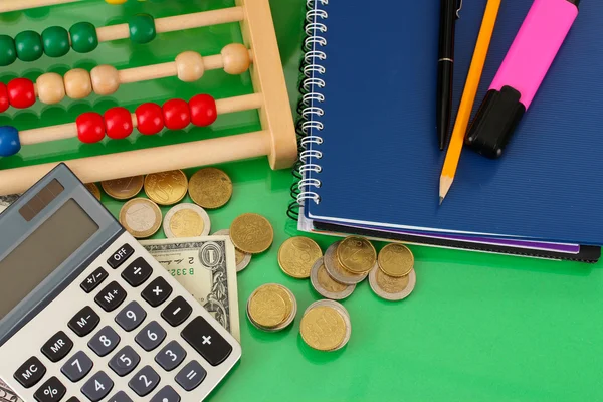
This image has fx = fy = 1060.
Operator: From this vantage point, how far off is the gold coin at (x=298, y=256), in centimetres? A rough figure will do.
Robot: 57 centimetres.
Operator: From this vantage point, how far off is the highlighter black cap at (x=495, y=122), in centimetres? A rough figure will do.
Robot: 56 centimetres.
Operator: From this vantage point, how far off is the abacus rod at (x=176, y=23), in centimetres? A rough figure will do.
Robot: 57 centimetres.
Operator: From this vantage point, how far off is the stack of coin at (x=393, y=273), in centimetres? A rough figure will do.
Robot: 57 centimetres.
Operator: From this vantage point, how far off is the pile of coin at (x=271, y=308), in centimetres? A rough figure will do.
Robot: 56 centimetres.
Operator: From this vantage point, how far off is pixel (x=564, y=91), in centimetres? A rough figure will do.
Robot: 58 centimetres.
